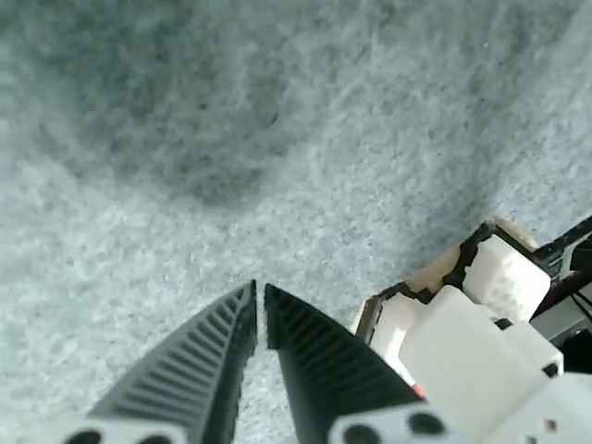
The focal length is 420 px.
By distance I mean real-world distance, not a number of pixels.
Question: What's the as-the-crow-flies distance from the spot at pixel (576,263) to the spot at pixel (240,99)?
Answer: 28.4 cm

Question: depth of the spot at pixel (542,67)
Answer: 16.1 cm

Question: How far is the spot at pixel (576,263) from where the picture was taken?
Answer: 29.2 cm

